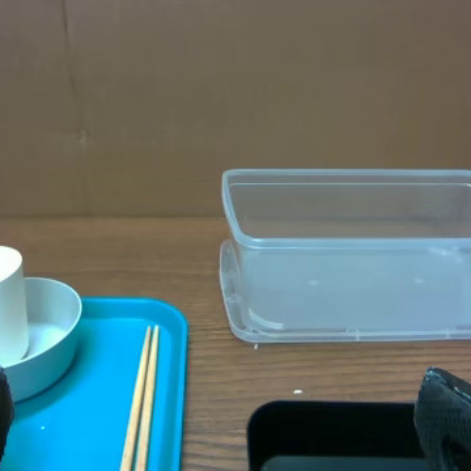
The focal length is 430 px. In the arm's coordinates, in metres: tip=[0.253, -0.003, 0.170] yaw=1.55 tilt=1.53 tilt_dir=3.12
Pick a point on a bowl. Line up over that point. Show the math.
Bowl: at (54, 302)
Going straight down, the gripper lands: below the image
Gap right in the image ≈ -0.141 m
Gap up in the image ≈ 0.241 m
Image right, in the arm's axes = (cos(yaw), sin(yaw)) = (cos(1.55), sin(1.55)) = (0.021, 1.000)
Image up, in the arm's axes = (-sin(yaw), cos(yaw)) = (-1.000, 0.021)
Move = gap right × image right + gap up × image up = -0.141 × (0.021, 1.000) + 0.241 × (-1.000, 0.021) = (-0.244, -0.136) m
New position = tip + move = (0.253, -0.003) + (-0.244, -0.136) = (0.009, -0.139) m
Length of the move = √((-0.244)² + (-0.136)²) = 0.279 m
Lined up before the move (within 0.02 m)? 0.279 ≥ 0.02, so no
